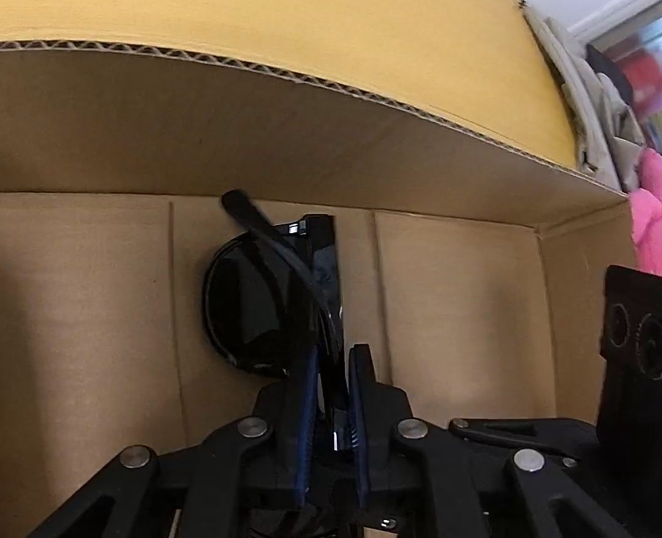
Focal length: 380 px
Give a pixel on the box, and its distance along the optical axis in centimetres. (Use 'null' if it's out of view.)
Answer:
[269, 122], 10.4 centimetres
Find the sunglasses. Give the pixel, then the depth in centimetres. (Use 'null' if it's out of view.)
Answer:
[256, 313], 14.3 centimetres
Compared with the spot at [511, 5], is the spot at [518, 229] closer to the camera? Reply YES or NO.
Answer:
YES.
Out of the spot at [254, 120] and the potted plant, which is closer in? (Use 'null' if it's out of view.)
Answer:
null
